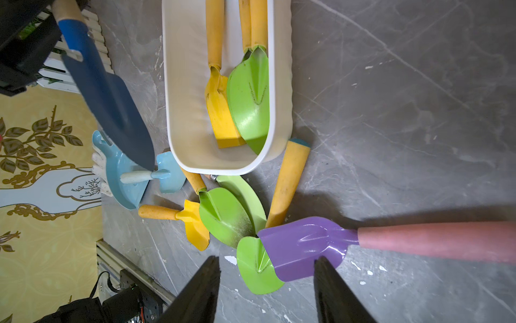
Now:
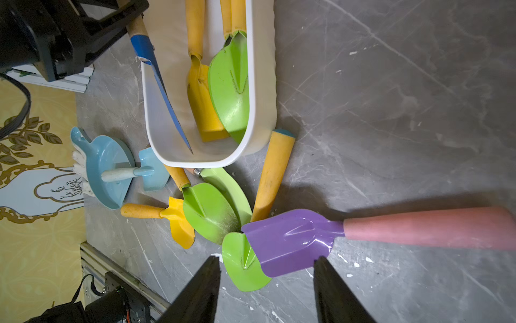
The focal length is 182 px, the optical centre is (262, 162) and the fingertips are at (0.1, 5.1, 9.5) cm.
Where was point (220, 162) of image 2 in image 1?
[239, 170]
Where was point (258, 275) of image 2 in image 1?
[271, 279]
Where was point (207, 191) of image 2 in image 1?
[223, 196]
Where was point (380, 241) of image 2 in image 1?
[394, 250]
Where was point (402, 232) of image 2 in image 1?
[416, 242]
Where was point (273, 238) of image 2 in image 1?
[287, 243]
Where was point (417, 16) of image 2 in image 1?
[433, 33]
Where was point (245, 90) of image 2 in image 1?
[263, 102]
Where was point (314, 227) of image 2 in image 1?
[327, 235]
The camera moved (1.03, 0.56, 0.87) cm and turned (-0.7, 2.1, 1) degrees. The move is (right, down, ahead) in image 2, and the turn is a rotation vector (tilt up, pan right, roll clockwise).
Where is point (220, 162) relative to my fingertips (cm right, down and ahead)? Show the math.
Same point in image 1: (239, 170)
Lens distortion: small
Corrected for the turn = (239, 170) rotated by (0.7, -2.1, -1) degrees = (232, 168)
Disparity in x = 232 - 220 = 12 px
Pixels from centre = 232 - 262 = -30 px
Depth = (focal length * move right - pixels from centre * move ahead) / disparity = (182 * 1.03 - (-30) * 0.87) / 12 = (187.46 - (-26.1)) / 12 = 213.56 / 12 = 17.8 cm
Right of the camera = (x - centre x) * depth / focal length = (220 - 262) * 17.8 / 182 = -4.1 cm
Down from the camera = (y - centre y) * depth / focal length = (162 - 162) * 17.8 / 182 = 0.0 cm
From the fingertips = (right, down, depth) - fingertips = (-4.1, 0.0, 17.8) - (0.1, 5.1, 9.5) = (-4.2, -5.1, 8.3) cm
Between the fingers? no
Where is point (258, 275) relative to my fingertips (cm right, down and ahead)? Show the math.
Same point in image 1: (271, 279)
Lens distortion: small
Corrected for the turn = (271, 279) rotated by (0.7, -2.1, -1) degrees = (266, 276)
Disparity in x = 266 - 258 = 8 px, too small to triangulate
Estimated depth: about 22.2 cm
Right of the camera: about -0.6 cm
Down from the camera: about 12.9 cm
From the fingertips = (right, down, depth) - fingertips = (-0.6, 12.9, 22.2) - (0.1, 5.1, 9.5) = (-0.7, 7.8, 12.7) cm
Between the fingers? no
